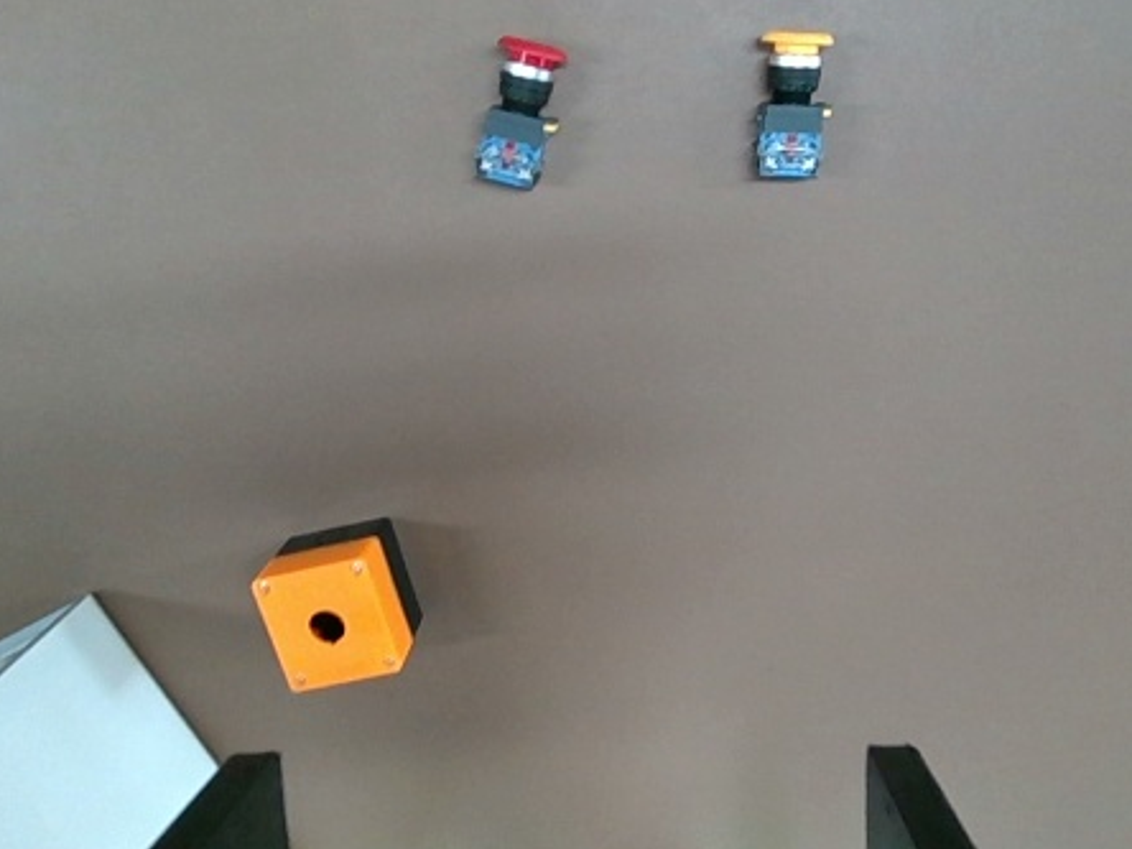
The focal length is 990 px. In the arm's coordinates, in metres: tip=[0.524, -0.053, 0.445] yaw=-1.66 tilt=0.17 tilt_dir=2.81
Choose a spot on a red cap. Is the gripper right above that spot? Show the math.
Red cap: pixel (541, 57)
Going straight down, the gripper lands at: (644, 303)
Error right in the image ≈ -0.053 m
Error up in the image ≈ 0.139 m
Image right, in the arm's axes = (cos(yaw), sin(yaw)) = (cos(-1.66), sin(-1.66)) = (-0.089, -0.996)
Image up, in the arm's axes = (-sin(yaw), cos(yaw)) = (0.996, -0.089)
Move = error right × image right + error up × image up = -0.053 × (-0.089, -0.996) + 0.139 × (0.996, -0.089) = (0.143, 0.040) m
Target = tip + move = (0.524, -0.053) + (0.143, 0.040) = (0.667, -0.013) m
Distance to move = √(0.143² + 0.040²) = 0.148 m
Lined up (within 0.02 m)? 0.148 ≥ 0.02, so no
